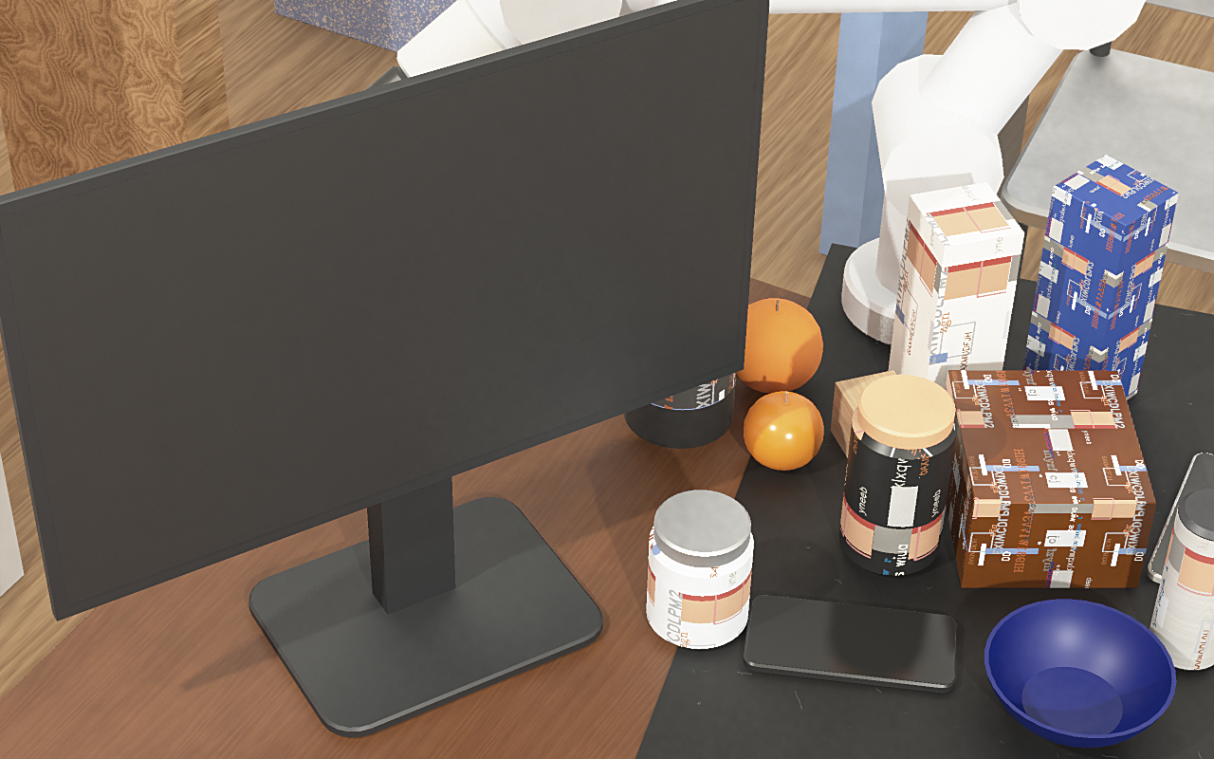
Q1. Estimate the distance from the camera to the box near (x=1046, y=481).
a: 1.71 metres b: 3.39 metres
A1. a

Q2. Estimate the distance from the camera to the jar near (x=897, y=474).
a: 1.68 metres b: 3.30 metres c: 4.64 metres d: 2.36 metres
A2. a

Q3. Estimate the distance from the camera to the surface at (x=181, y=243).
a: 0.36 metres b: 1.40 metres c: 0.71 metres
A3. b

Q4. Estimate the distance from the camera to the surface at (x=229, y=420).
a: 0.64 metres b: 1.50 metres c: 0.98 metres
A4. b

